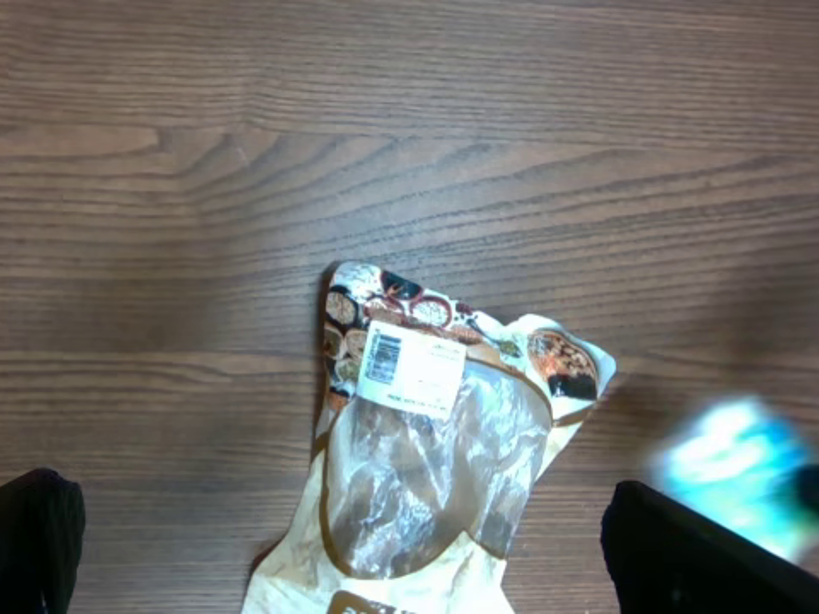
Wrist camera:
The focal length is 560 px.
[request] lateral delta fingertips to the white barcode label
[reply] Right 0.036 m.
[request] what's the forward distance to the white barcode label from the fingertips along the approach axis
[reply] Approx. 0.161 m.
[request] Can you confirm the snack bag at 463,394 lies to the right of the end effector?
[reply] Yes.
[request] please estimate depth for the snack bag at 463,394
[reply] Approx. 0.272 m.
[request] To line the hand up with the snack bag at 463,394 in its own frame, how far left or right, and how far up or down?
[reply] Right 0.061 m / down 0.085 m.
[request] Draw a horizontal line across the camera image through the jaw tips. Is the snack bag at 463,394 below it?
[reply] No.
